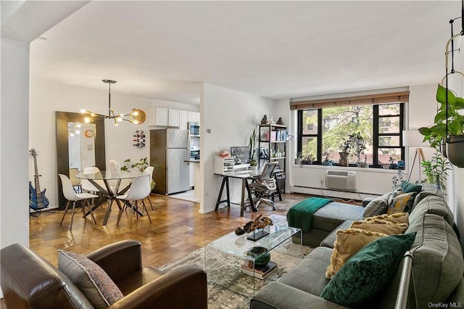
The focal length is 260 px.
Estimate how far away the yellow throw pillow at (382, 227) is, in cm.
179.5
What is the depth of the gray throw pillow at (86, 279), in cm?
122.5
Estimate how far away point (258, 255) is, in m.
2.461
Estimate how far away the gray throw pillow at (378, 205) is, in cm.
271.5
